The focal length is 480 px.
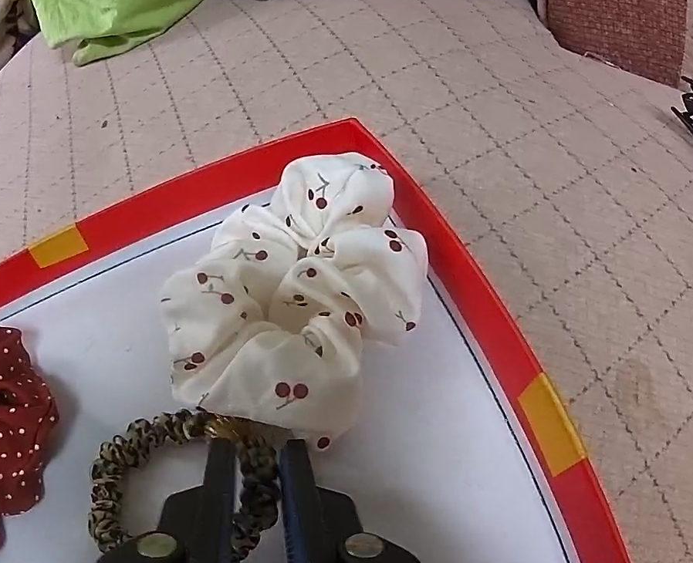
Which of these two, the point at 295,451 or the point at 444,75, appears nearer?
the point at 295,451

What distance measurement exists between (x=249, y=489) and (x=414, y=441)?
5.0cm

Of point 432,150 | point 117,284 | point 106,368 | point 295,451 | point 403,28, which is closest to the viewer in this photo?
point 295,451

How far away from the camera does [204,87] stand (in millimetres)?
257

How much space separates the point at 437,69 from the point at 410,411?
19.2 centimetres

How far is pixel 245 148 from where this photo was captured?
225 millimetres

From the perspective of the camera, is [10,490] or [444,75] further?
[444,75]

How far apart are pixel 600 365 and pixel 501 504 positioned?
64mm

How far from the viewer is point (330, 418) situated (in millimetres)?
117

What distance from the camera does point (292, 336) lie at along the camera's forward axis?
0.123 meters

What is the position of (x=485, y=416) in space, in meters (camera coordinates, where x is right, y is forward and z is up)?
(0.043, 0.136, -0.039)

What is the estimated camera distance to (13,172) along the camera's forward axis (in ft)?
0.831

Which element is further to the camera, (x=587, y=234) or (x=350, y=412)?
(x=587, y=234)

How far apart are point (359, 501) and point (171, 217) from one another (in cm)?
12.9

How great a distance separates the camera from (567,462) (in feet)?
0.347

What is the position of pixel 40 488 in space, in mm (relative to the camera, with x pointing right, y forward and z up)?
(-101, 124, -70)

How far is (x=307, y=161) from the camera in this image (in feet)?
0.503

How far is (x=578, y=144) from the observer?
214 mm

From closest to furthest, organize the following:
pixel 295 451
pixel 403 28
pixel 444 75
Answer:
1. pixel 295 451
2. pixel 444 75
3. pixel 403 28

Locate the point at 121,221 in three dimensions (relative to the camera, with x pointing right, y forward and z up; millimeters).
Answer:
(-89, 175, 26)

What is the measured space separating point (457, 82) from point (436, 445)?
192 mm

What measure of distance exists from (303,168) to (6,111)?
318 millimetres

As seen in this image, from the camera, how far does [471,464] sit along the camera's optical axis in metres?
0.128
